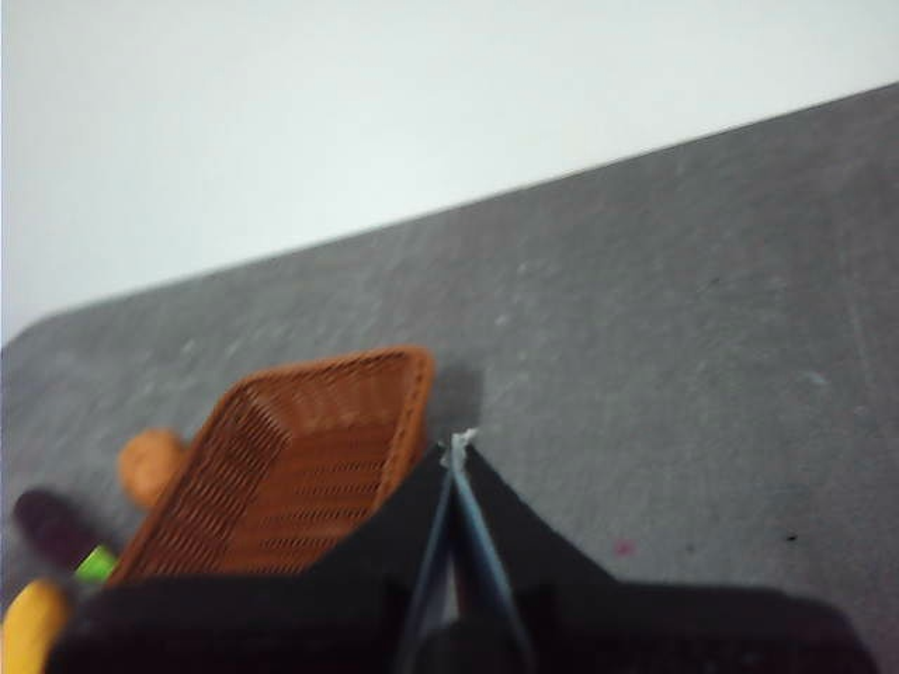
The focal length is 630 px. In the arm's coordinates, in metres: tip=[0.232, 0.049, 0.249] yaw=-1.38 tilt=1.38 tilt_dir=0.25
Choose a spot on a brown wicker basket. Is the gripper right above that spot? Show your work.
Brown wicker basket: at (304, 448)
Where the gripper would land: below the picture
Offset right in the picture ≈ -0.210 m
Offset up in the picture ≈ 0.296 m
Picture right, in the arm's axes = (cos(yaw), sin(yaw)) = (cos(-1.38), sin(-1.38)) = (0.190, -0.982)
Picture up, in the arm's axes = (-sin(yaw), cos(yaw)) = (0.982, 0.190)
Move = offset right × picture right + offset up × picture up = -0.210 × (0.190, -0.982) + 0.296 × (0.982, 0.190) = (0.251, 0.262) m
Target = tip + move = (0.232, 0.049) + (0.251, 0.262) = (0.483, 0.311) m
Length of the move = √(0.251² + 0.262²) = 0.363 m
Lined up (within 0.02 m)? 0.363 ≥ 0.02, so no
